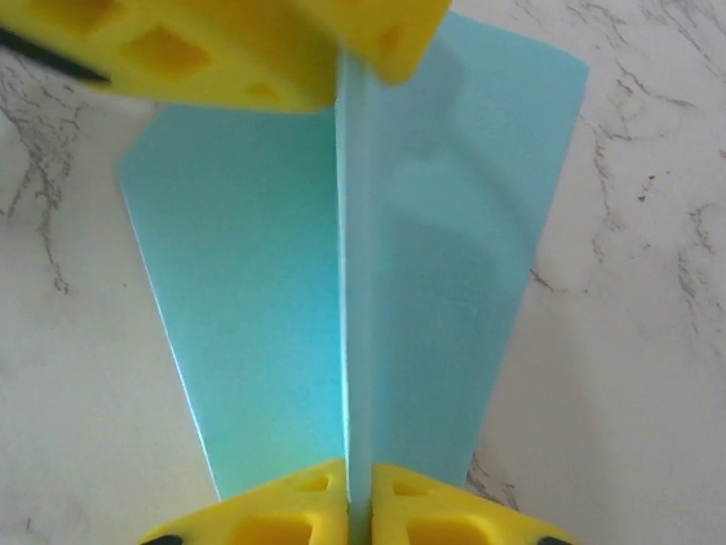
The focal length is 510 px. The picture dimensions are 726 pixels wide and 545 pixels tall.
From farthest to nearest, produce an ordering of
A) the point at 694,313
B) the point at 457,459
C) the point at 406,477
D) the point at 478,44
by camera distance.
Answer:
the point at 478,44
the point at 694,313
the point at 457,459
the point at 406,477

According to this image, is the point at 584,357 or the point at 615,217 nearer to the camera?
the point at 584,357

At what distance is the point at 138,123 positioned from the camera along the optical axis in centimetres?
12.0

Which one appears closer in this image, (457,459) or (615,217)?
(457,459)

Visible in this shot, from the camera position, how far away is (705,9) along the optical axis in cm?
20.5

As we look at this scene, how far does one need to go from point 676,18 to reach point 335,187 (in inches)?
6.48

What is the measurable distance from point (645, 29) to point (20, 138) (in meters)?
0.204

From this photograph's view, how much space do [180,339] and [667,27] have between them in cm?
20.5

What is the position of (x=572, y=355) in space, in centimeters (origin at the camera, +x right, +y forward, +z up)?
(5.0, 12.1, -2.0)

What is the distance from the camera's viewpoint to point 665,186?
6.10 inches

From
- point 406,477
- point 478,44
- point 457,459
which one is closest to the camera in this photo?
point 406,477

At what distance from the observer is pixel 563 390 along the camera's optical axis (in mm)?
117

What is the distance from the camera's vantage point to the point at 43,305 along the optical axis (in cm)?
9.7

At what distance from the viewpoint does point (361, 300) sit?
0.112m

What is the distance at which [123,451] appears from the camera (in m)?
0.090

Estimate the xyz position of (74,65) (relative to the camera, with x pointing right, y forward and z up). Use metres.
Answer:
(-0.040, 0.070, 0.029)

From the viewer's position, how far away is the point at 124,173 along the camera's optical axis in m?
0.113

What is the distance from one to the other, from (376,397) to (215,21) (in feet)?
0.240

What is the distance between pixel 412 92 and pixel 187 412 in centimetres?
10.3

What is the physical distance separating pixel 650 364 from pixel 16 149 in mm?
156

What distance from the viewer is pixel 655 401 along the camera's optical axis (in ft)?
0.399

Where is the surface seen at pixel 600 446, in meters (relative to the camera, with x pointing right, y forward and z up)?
(0.054, 0.113, -0.039)

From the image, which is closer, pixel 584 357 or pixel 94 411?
pixel 94 411
